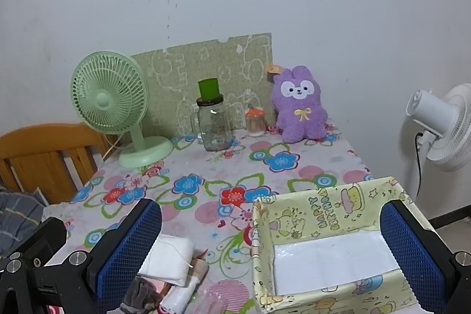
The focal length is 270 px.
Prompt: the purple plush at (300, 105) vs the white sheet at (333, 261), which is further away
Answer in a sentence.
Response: The purple plush is farther.

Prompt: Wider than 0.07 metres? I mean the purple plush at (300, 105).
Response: Yep.

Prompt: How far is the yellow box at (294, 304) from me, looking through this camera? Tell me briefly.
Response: Around 0.184 metres.

